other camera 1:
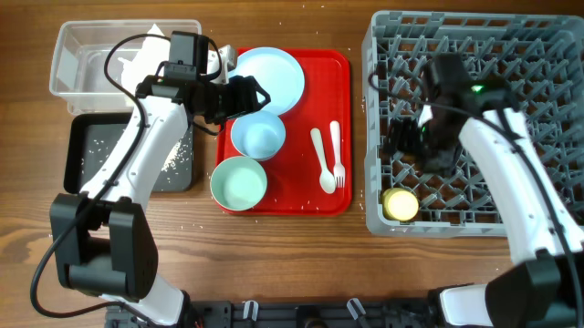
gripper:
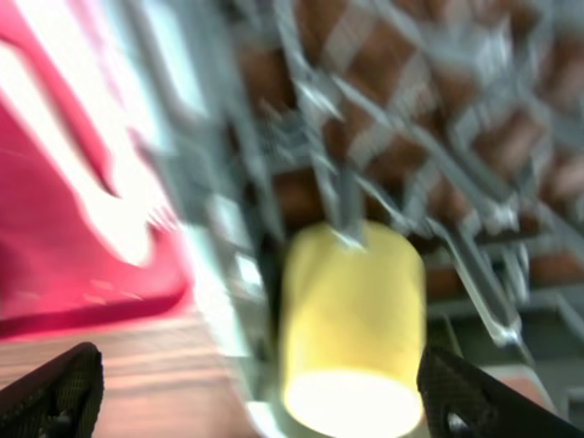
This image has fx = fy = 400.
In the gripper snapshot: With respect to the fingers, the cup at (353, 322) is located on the right.
